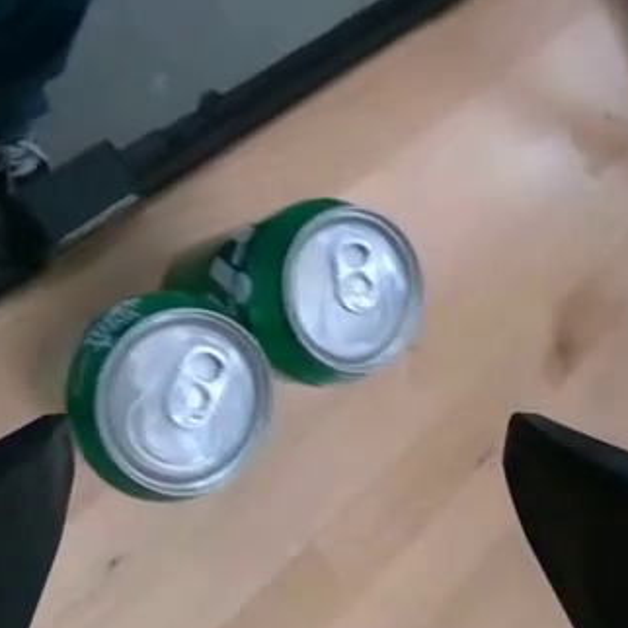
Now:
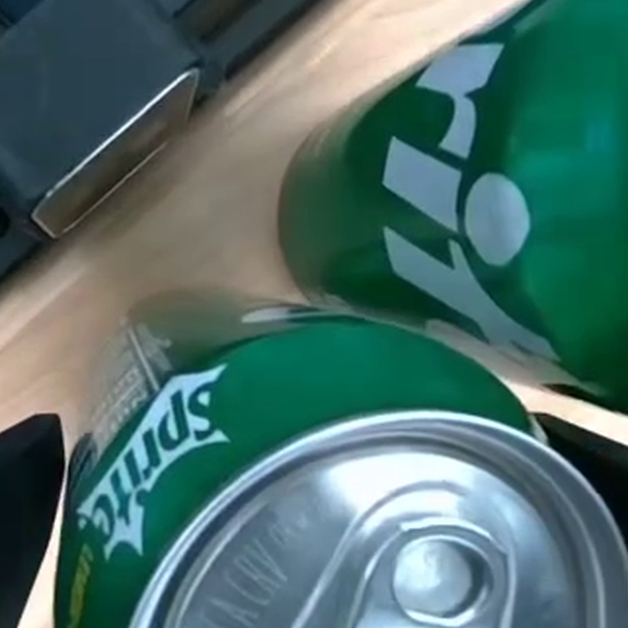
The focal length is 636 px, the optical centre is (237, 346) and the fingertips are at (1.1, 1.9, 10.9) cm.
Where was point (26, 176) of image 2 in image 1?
[52, 230]
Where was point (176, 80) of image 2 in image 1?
[125, 197]
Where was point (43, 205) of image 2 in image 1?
[58, 246]
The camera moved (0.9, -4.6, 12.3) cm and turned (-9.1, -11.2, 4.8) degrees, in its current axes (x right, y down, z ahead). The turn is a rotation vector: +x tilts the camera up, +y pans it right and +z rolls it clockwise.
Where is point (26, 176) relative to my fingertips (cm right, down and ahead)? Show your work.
Match in image 1: (52, 230)
Lens distortion: small
Without the rotation = (52, 230) rotated by (9.1, 11.2, -4.8) degrees = (163, 139)
Shift in x = 163 − 26 = 137 px
Pixels from centre = 163 − 237 = -74 px
Depth = (focal length × move right − pixels from centre × move ahead) / shift = (636 × 0.9 − (-74) × 12.3) / 137 = (572.4 − (-910.2)) / 137 = 1482.6 / 137 = 10.8 cm
Right of the camera = (x − centre x) × depth / focal length = (26 − 237) × 10.8 / 636 = -3.6 cm
Down from the camera = (y − centre y) × depth / focal length = (176 − 346) × 10.8 / 636 = -2.9 cm
From the fingertips = (right, down, depth) − fingertips = (-3.6, -2.9, 10.8) − (1.1, 1.9, 10.9) = (-4.7, -4.8, -0.1) cm
Would closing now pinch that exact spot? no
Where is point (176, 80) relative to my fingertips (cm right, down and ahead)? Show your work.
Match in image 1: (125, 197)
Lens distortion: small
Without the rotation = (125, 197) rotated by (9.1, 11.2, -4.8) degrees = (231, 94)
Shift in x = 231 − 176 = 55 px
Pixels from centre = 231 − 237 = -6 px
Depth = (focal length × move right − pixels from centre × move ahead) / shift = (636 × 0.9 − (-6) × 12.3) / 55 = (572.4 − (-73.8)) / 55 = 646.2 / 55 = 11.7 cm
Right of the camera = (x − centre x) × depth / focal length = (176 − 237) × 11.7 / 636 = -1.1 cm
Down from the camera = (y − centre y) × depth / focal length = (80 − 346) × 11.7 / 636 = -4.9 cm
From the fingertips = (right, down, depth) − fingertips = (-1.1, -4.9, 11.7) − (1.1, 1.9, 10.9) = (-2.2, -6.8, 0.8) cm
Would closing now pinch that exact spot? no
